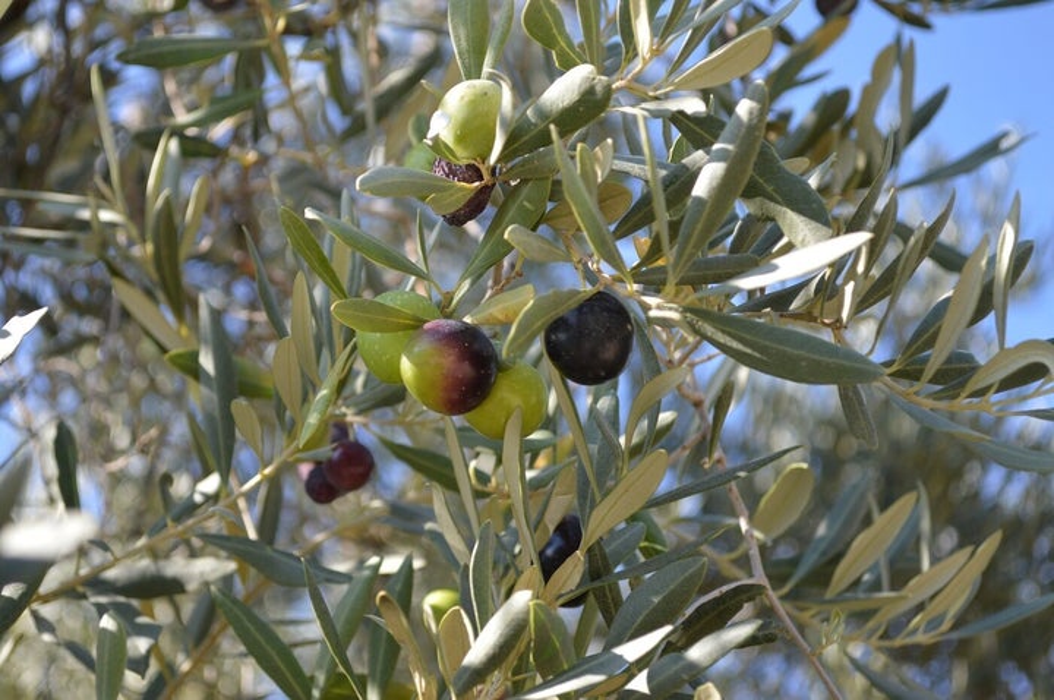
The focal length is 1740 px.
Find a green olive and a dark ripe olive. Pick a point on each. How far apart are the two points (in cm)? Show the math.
Green olive: at (466, 122), depth ≈ 39.9 cm
Dark ripe olive: at (590, 340), depth ≈ 39.4 cm
Difference in the image plane ≈ 5.8 cm
Depth difference = 39.9 - 39.4 = 0.5 cm
Straight-line distance = √(difference in the image plane² + depth difference²) = √(5.8² + 0.5²) = 5.8 cm
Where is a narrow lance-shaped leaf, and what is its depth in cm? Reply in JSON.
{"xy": [782, 350], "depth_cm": 37.1}
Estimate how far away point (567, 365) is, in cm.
39.9
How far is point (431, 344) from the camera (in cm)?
39.7
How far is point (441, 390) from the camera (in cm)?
39.8
